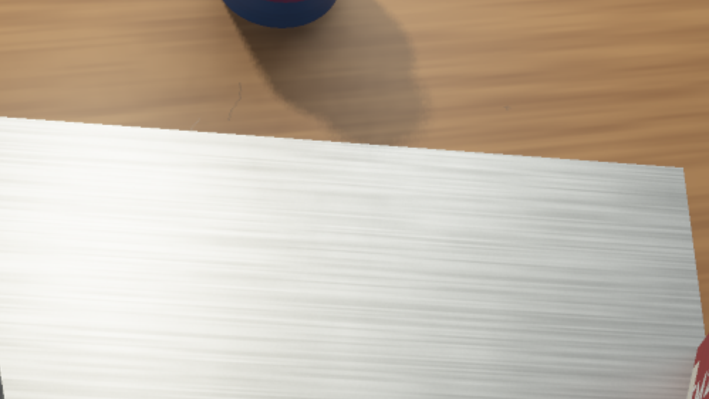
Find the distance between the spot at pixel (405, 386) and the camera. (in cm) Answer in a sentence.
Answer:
From the viewpoint of this photo, the spot at pixel (405, 386) is 45.6 centimeters away.
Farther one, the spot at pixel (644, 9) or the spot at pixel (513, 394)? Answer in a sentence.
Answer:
Depth comparison of the spot at pixel (644, 9) and the spot at pixel (513, 394): the farther is the spot at pixel (644, 9).
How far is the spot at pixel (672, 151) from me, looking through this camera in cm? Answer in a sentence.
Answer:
The spot at pixel (672, 151) lies at roughly 52.0 centimeters from the camera.
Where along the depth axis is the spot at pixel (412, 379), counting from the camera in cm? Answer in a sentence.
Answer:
The distance between the lens and the spot at pixel (412, 379) is 45.8 centimeters.
